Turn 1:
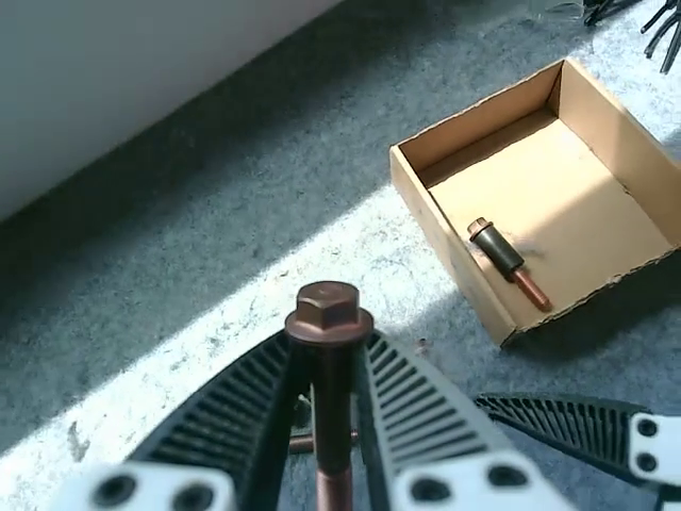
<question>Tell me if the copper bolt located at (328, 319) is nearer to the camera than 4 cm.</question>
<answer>No</answer>
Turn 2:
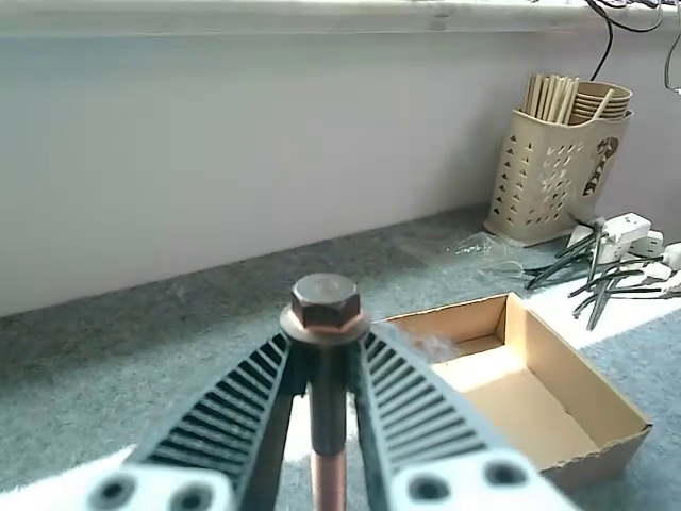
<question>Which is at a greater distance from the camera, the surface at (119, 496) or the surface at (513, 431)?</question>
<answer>The surface at (513, 431)</answer>
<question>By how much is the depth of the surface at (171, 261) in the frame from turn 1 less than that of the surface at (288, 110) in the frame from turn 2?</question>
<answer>9.5 cm</answer>
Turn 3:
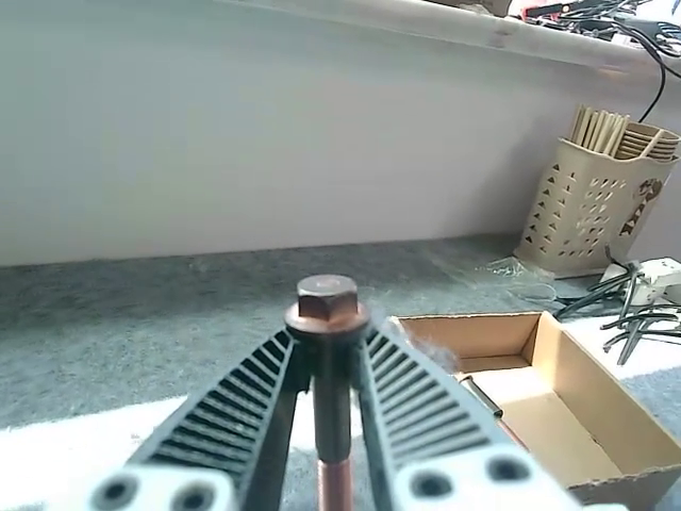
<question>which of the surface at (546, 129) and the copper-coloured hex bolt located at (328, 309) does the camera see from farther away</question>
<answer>The surface at (546, 129)</answer>
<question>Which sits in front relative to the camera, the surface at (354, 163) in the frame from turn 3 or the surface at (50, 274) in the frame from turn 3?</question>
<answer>The surface at (50, 274) in the frame from turn 3</answer>
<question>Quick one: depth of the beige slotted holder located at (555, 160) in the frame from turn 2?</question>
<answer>55.9 cm</answer>
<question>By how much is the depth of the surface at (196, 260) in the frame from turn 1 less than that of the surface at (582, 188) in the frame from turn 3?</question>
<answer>15.5 cm</answer>
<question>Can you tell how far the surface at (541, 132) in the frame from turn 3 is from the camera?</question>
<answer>62.2 cm</answer>
